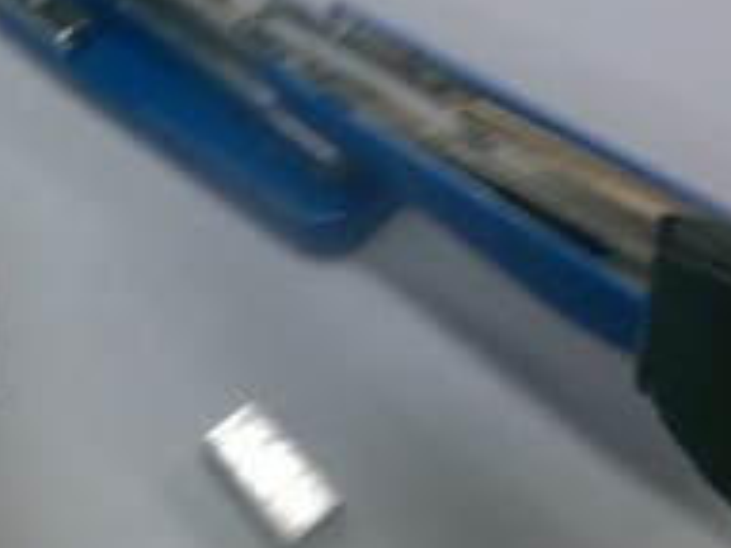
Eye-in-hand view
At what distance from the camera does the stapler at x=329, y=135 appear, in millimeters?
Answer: Approximately 162 mm.
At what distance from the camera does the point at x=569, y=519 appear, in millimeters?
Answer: Approximately 148 mm.
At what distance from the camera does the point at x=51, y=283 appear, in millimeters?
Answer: Approximately 170 mm.
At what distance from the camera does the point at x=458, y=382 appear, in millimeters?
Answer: Approximately 160 mm.
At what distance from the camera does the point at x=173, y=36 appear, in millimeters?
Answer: Approximately 179 mm.
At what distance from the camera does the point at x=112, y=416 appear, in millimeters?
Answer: Approximately 155 mm.
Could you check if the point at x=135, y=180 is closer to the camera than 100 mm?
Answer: no
